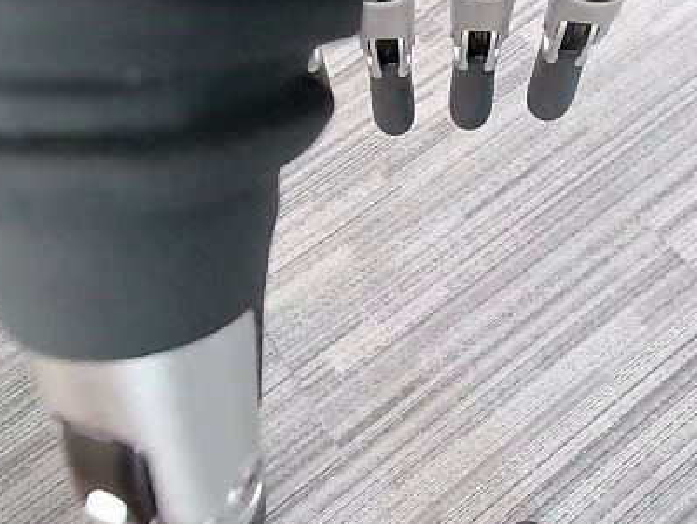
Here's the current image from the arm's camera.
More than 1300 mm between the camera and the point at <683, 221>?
No.

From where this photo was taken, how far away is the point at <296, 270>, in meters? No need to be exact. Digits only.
0.66

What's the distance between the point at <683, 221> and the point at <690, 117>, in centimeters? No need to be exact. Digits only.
14

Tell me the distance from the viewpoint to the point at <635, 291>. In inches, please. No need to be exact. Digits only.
24

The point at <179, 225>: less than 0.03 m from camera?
No.

